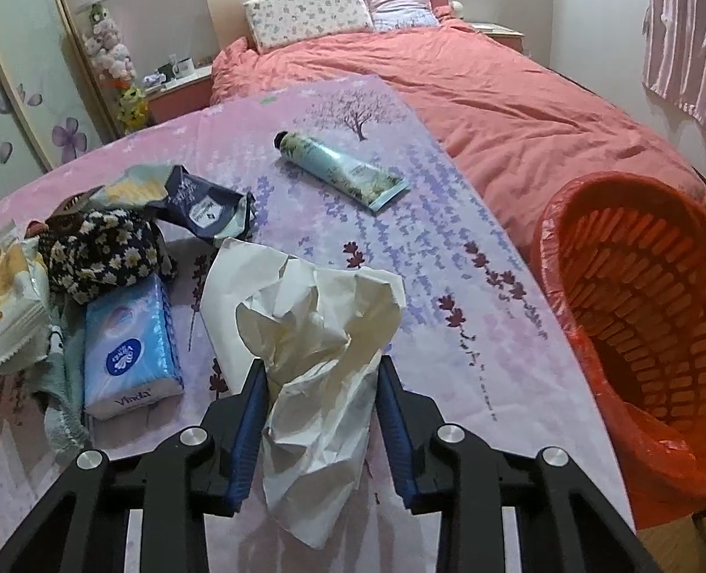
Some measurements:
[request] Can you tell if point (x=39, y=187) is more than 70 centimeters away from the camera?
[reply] Nope.
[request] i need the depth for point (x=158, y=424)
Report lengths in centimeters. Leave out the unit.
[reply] 14.0
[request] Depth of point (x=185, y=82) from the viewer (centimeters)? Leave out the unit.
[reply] 150.7
